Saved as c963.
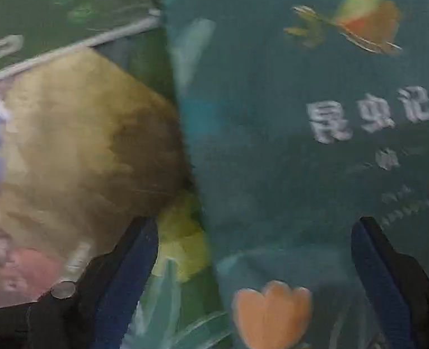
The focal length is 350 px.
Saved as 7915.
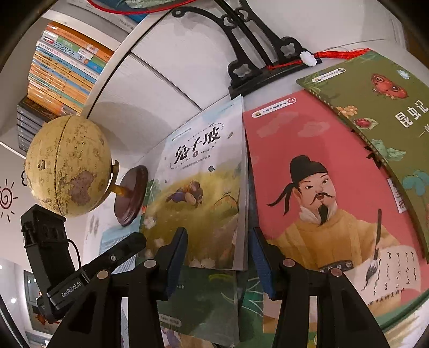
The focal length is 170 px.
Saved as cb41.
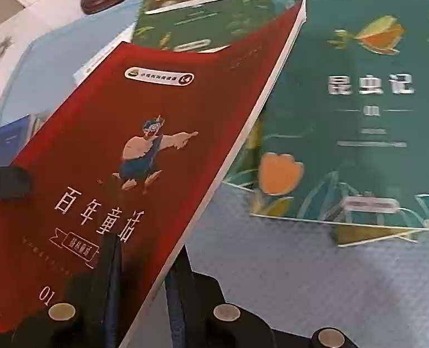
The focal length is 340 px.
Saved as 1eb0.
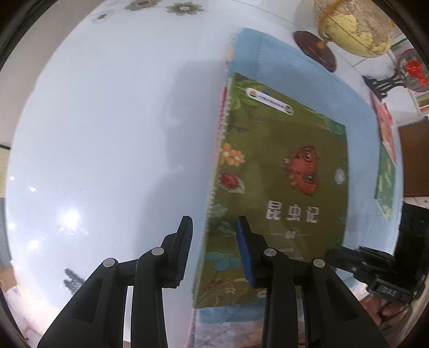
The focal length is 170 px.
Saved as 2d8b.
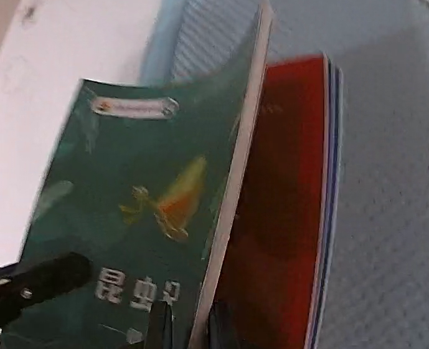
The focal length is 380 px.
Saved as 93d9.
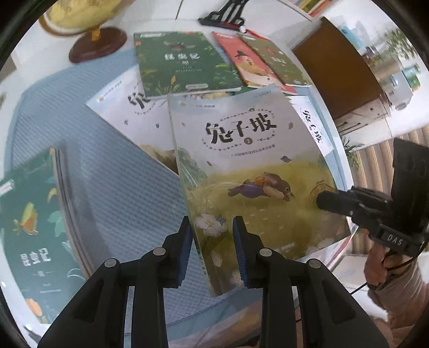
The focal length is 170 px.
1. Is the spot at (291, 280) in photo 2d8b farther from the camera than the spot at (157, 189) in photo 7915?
no
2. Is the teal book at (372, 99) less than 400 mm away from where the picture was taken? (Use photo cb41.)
yes
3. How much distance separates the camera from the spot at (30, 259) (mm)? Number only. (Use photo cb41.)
156
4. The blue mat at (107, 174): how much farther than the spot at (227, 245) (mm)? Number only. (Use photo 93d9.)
57
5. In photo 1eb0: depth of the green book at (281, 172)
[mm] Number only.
131
